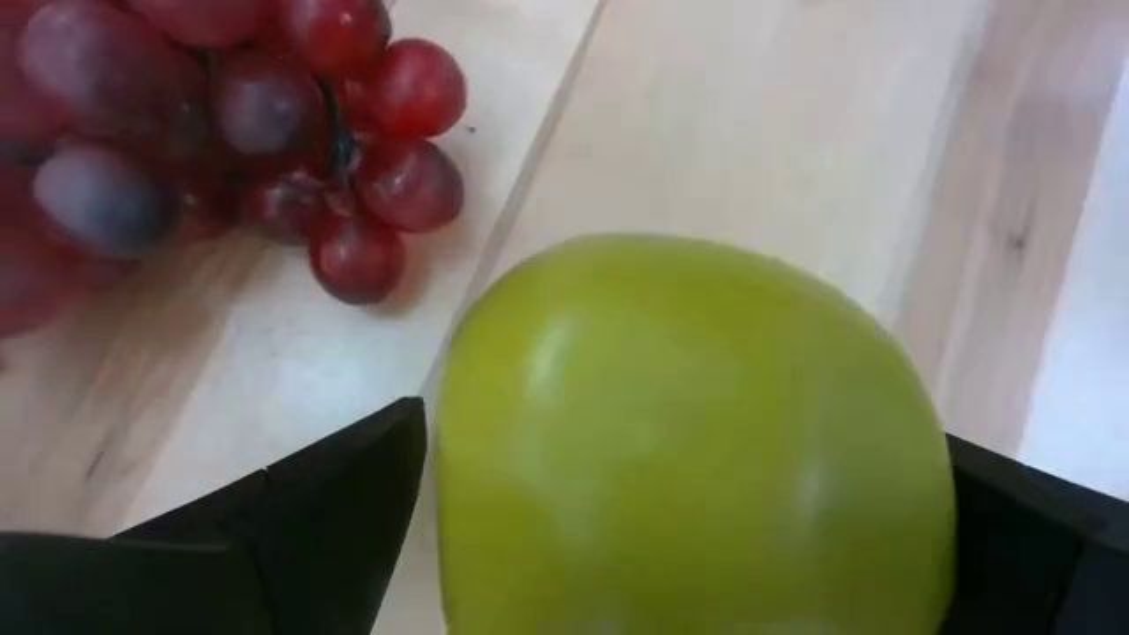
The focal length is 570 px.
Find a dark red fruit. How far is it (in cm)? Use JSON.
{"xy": [358, 256], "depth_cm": 10.7}
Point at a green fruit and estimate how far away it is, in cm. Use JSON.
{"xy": [695, 478], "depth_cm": 6.4}
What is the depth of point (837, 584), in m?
0.06
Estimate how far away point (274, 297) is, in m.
0.12
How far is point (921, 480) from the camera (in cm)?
6.9
